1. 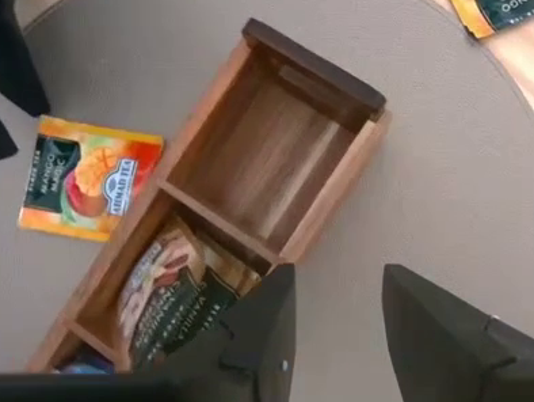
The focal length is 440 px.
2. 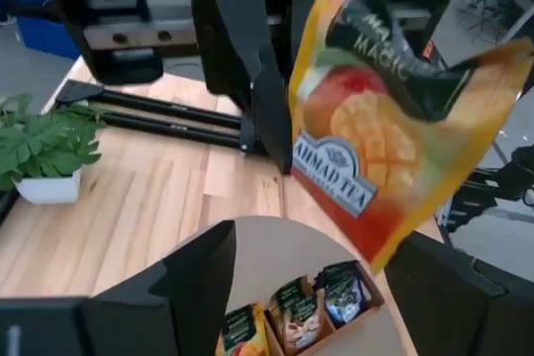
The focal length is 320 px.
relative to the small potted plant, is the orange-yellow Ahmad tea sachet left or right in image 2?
right
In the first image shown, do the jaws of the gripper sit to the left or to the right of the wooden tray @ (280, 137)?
right
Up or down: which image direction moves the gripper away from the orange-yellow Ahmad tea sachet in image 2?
down
